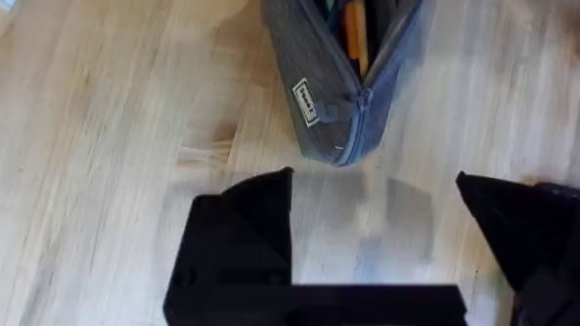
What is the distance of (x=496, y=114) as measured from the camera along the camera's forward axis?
1.140 ft

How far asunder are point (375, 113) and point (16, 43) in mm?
346

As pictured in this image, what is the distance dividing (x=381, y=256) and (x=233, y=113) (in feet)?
0.63

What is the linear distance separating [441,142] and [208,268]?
283 millimetres

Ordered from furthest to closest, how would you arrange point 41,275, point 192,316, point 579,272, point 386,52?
1. point 41,275
2. point 386,52
3. point 579,272
4. point 192,316

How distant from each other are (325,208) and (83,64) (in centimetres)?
26.8

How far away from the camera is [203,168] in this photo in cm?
33.3

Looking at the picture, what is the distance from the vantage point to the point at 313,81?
0.28m

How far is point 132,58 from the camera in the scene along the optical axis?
0.34m

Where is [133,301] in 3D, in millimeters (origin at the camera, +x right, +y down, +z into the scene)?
(-139, 123, 319)

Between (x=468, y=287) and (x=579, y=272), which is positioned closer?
(x=579, y=272)

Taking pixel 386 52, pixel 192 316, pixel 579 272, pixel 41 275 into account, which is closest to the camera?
pixel 192 316

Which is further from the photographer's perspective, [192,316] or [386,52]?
[386,52]

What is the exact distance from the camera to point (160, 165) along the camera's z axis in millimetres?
333

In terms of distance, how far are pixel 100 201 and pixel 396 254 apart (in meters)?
0.28

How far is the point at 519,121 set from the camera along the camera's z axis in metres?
0.35

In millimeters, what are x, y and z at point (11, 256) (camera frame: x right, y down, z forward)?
(-252, 85, 325)

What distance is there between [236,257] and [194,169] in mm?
215

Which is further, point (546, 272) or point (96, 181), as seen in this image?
point (96, 181)

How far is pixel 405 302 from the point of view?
102 mm

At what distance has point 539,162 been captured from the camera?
343 millimetres

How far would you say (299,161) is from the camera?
0.34 m

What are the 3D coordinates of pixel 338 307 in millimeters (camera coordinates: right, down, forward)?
(14, 42, 102)
